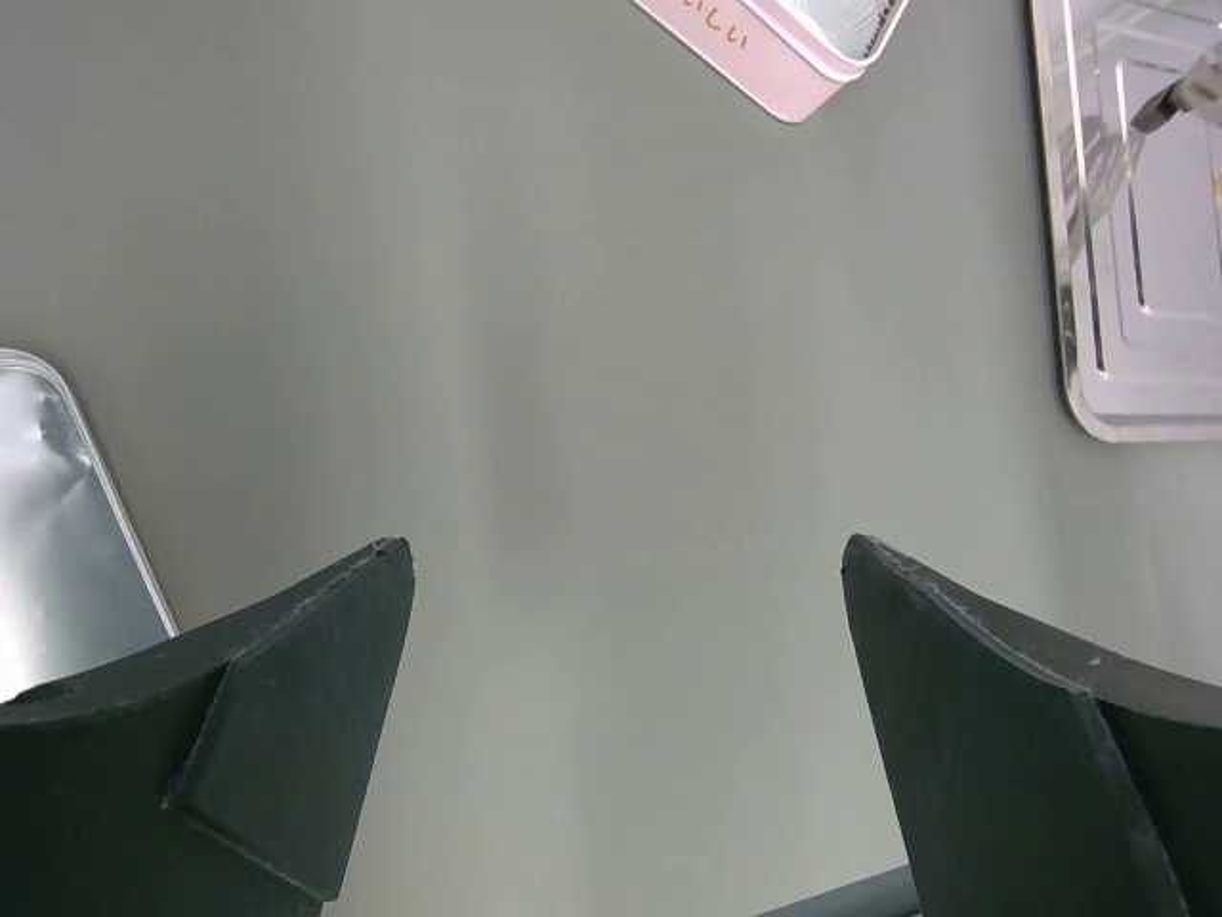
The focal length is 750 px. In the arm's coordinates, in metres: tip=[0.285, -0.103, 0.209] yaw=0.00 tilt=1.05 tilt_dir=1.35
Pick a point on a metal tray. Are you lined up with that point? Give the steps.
Metal tray: at (83, 602)
Where the gripper would land if lowered straight down: (476, 559)
Error right in the image: about -0.144 m
Error up in the image: about -0.016 m
Image right, in the arm's axes = (cos(yaw), sin(yaw)) = (cos(0.00), sin(0.00)) = (1.000, 0.000)
Image up, in the arm's axes = (-sin(yaw), cos(yaw)) = (0.000, 1.000)
Move = error right * image right + error up * image up = -0.144 * (1.000, 0.000) + (-0.016) * (0.000, 1.000) = (-0.144, -0.016) m
New position = tip + move = (0.285, -0.103) + (-0.144, -0.016) = (0.141, -0.119) m
Length of the move = sqrt((-0.144)^2 + (-0.016)^2) = 0.145 m
Lined up (within 0.02 m)? 0.145 >= 0.02, so no
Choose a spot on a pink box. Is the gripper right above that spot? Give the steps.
Pink box: at (749, 39)
Where the gripper would land if lowered straight down: (476, 559)
Error right in the image: about 0.120 m
Error up in the image: about 0.254 m
Image right, in the arm's axes = (cos(yaw), sin(yaw)) = (cos(0.00), sin(0.00)) = (1.000, 0.000)
Image up, in the arm's axes = (-sin(yaw), cos(yaw)) = (0.000, 1.000)
Move = error right * image right + error up * image up = 0.120 * (1.000, 0.000) + 0.254 * (0.000, 1.000) = (0.120, 0.254) m
New position = tip + move = (0.285, -0.103) + (0.120, 0.254) = (0.405, 0.151) m
Length of the move = sqrt(0.120^2 + 0.254^2) = 0.281 m
Lined up (within 0.02 m)? 0.281 >= 0.02, so no
